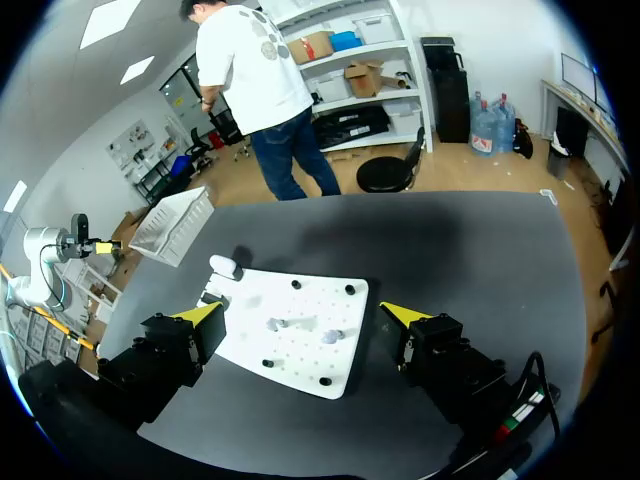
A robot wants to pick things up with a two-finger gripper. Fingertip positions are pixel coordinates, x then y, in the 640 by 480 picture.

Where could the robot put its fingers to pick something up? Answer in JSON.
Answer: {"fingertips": [[322, 351], [344, 325]]}

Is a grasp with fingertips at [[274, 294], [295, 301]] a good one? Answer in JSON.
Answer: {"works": false, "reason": "misses"}

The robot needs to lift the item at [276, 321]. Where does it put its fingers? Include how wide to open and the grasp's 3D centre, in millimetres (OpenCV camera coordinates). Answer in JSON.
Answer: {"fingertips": [[279, 341], [280, 314]], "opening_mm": 39, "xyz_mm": [-37, 126, 261]}

